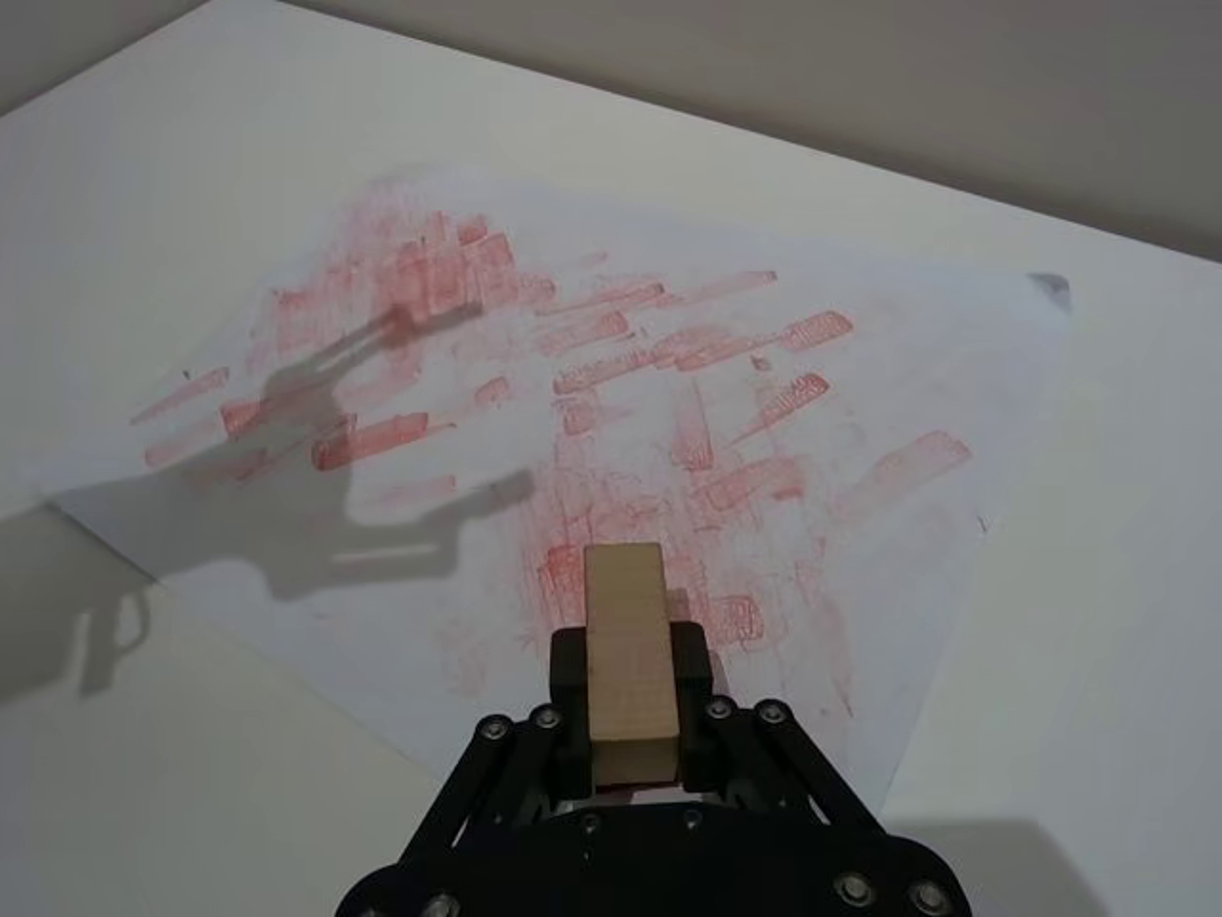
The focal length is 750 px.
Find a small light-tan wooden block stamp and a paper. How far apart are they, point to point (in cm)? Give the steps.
Small light-tan wooden block stamp: pixel (634, 711), depth ~ 14.8 cm
Paper: pixel (503, 377), depth ~ 24.2 cm
Difference across the image ~ 8.6 cm
Depth difference = 24.2 - 14.8 = 9.4 cm
Distance = sqrt(difference across the image**2 + depth difference**2) = sqrt(8.6**2 + 9.4**2) = 12.7 cm
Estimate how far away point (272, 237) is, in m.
0.319
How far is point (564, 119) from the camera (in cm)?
30.2
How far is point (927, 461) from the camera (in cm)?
18.6
